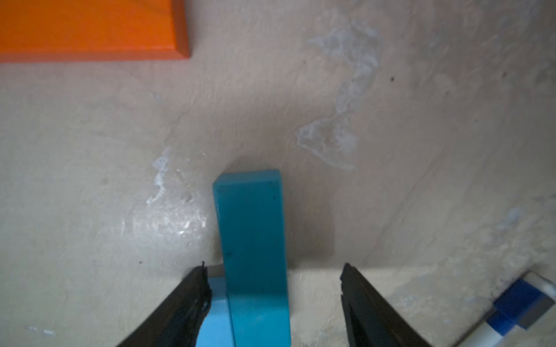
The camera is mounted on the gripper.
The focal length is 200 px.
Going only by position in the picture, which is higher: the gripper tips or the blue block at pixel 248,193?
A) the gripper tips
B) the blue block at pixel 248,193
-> B) the blue block at pixel 248,193
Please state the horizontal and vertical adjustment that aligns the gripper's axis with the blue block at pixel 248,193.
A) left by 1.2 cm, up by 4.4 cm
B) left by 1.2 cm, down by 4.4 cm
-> A) left by 1.2 cm, up by 4.4 cm
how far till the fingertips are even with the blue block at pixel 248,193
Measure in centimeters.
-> 0.7 cm
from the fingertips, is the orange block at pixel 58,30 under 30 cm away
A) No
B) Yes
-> B) Yes
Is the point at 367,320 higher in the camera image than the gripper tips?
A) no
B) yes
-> A) no
